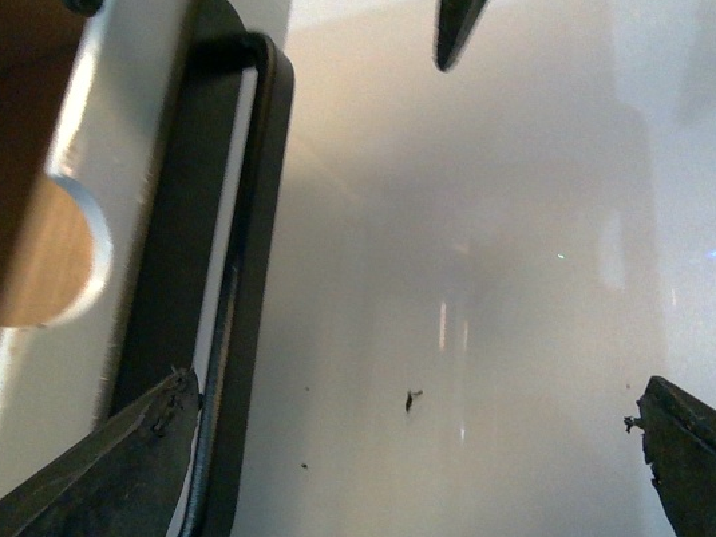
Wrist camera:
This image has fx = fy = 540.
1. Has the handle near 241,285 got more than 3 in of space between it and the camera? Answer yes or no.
yes
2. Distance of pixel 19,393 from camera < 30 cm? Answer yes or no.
yes
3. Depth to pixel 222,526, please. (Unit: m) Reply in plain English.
The depth of pixel 222,526 is 0.14 m.
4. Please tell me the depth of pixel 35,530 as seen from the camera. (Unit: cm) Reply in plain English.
The distance from the camera to pixel 35,530 is 6 cm.
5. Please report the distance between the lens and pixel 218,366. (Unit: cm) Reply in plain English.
Measured from the camera, pixel 218,366 is 15 cm away.
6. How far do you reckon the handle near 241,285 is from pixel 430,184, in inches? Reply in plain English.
The distance of the handle near 241,285 from pixel 430,184 is about 9 in.
